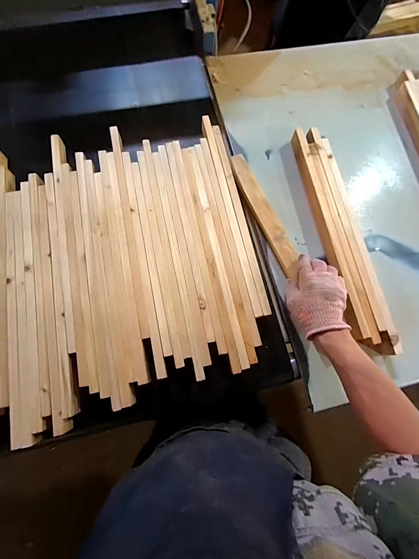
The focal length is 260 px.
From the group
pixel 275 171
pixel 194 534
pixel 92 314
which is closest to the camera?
pixel 194 534

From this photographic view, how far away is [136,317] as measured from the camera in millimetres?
496

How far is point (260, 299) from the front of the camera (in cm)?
51.7

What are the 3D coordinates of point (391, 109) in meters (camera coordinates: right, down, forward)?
(0.481, -0.449, 0.690)

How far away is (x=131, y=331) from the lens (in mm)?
490

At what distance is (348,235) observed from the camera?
0.550 m

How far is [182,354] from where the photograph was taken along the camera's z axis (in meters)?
0.482

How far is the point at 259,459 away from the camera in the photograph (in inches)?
14.07

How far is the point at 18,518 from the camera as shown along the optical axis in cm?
113.4

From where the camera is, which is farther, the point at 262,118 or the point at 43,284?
the point at 262,118

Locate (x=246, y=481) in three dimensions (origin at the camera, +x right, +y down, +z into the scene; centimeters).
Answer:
(4.4, 23.6, 30.5)

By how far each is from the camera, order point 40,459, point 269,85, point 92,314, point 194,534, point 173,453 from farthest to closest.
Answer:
point 40,459
point 269,85
point 92,314
point 173,453
point 194,534

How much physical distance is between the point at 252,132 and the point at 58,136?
462 millimetres

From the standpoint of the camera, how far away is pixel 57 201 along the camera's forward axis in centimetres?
55.4

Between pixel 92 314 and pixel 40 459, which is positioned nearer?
pixel 92 314

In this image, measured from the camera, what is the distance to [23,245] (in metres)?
0.524

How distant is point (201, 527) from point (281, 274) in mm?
431

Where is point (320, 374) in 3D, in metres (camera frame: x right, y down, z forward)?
(0.214, 0.184, 0.506)

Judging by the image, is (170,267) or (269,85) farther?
(269,85)

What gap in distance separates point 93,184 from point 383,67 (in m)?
0.831

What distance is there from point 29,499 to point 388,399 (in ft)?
5.017

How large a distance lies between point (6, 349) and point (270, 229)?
55.9cm

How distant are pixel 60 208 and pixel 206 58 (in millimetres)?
565
